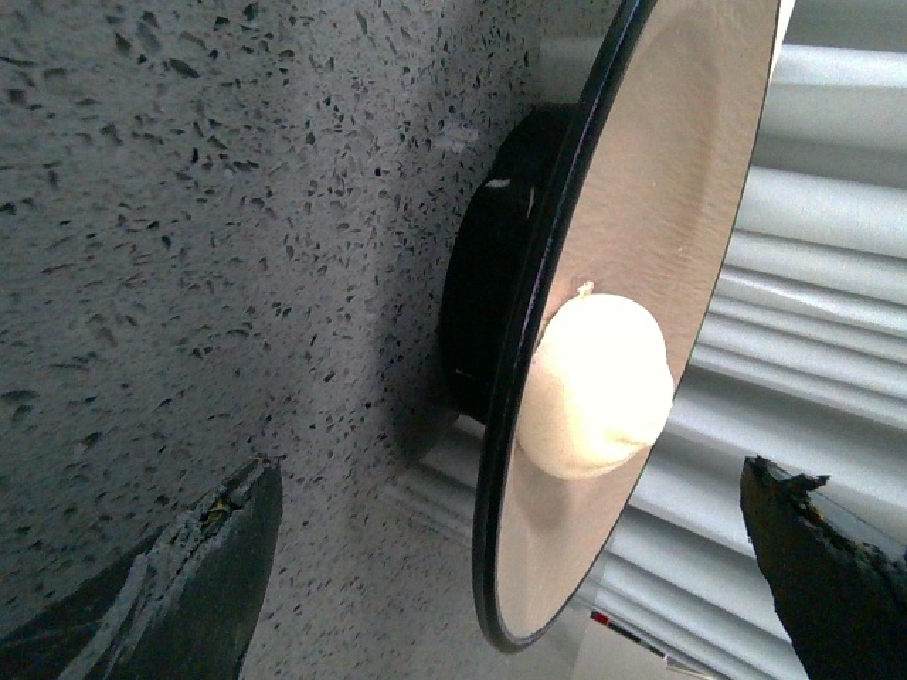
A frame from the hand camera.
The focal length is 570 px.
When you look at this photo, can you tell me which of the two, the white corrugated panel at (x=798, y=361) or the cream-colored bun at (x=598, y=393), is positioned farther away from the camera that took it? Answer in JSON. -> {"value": "white corrugated panel"}
